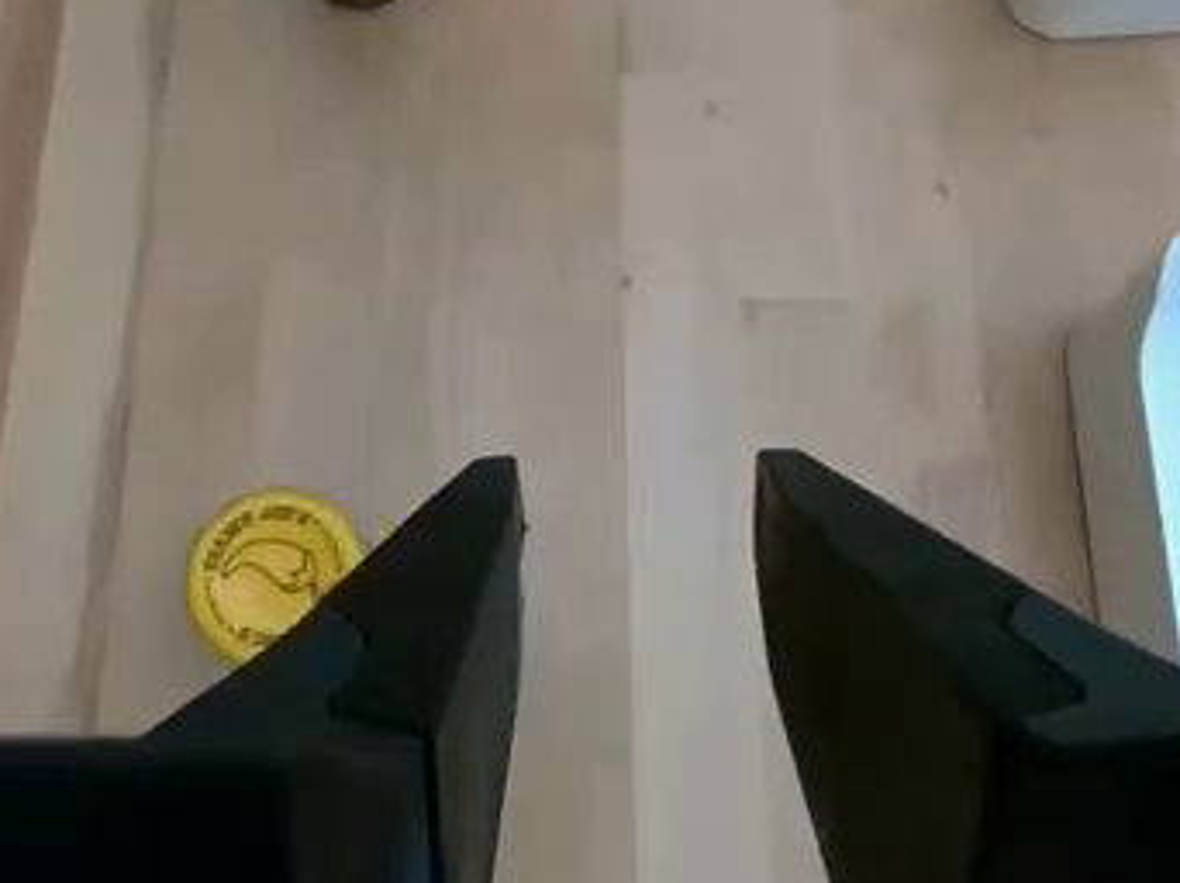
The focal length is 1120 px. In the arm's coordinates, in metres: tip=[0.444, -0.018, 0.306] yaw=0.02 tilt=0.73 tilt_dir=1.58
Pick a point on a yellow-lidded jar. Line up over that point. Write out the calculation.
Yellow-lidded jar: at (270, 574)
Spot straight below the gripper: (546, 676)
Gap right in the picture ~ -0.077 m
Gap up in the picture ~ 0.021 m
Picture right, in the arm's axes = (cos(yaw), sin(yaw)) = (cos(0.02), sin(0.02)) = (1.000, 0.020)
Picture up, in the arm's axes = (-sin(yaw), cos(yaw)) = (-0.020, 1.000)
Move = gap right * picture right + gap up * picture up = -0.077 * (1.000, 0.020) + 0.021 * (-0.020, 1.000) = (-0.077, 0.019) m
New position = tip + move = (0.444, -0.018) + (-0.077, 0.019) = (0.367, 0.001) m
Length of the move = sqrt((-0.077)**2 + 0.019**2) = 0.079 m
Already lined up (within 0.02 m)? 0.079 >= 0.02, so no
